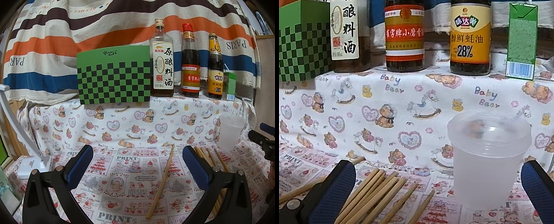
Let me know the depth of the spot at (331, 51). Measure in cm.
Roughly 34.1 centimetres.
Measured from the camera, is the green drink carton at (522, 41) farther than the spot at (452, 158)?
nope
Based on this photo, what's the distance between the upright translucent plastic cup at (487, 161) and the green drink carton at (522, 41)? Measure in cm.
Straight line: 16.8 centimetres.
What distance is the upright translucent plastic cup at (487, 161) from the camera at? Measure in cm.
About 17.9 centimetres from the camera.
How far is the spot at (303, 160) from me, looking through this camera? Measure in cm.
About 32.4 centimetres from the camera.
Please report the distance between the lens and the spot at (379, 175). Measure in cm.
The spot at (379, 175) sits about 28.7 centimetres away.
